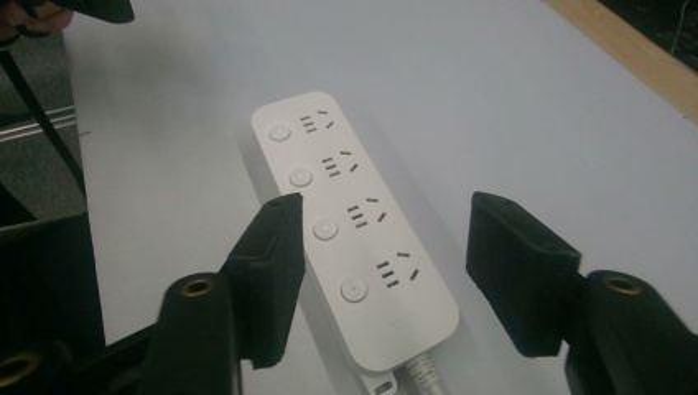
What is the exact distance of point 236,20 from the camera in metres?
0.376

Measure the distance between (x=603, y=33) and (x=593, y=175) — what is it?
0.757 feet

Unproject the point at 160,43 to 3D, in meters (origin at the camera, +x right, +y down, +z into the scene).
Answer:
(-0.186, -0.152, 0.352)

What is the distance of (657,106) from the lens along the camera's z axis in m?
0.343

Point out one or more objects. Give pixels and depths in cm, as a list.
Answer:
- strip (354,204): 23.5 cm

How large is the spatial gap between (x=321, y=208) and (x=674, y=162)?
314mm

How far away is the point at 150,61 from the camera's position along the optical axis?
1.108ft

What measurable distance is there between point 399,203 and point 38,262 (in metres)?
0.314

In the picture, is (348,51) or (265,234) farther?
(348,51)

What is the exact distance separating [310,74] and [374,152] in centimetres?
10.7

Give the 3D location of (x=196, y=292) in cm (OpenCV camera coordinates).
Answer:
(-2.8, 1.8, 6.7)

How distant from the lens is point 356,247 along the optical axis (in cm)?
22.0

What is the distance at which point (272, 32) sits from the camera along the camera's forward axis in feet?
1.215

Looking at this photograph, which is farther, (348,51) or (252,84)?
(348,51)

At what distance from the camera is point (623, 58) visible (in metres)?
0.388

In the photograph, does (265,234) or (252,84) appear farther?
(252,84)

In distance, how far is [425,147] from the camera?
0.304 m

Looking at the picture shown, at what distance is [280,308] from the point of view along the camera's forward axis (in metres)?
0.075
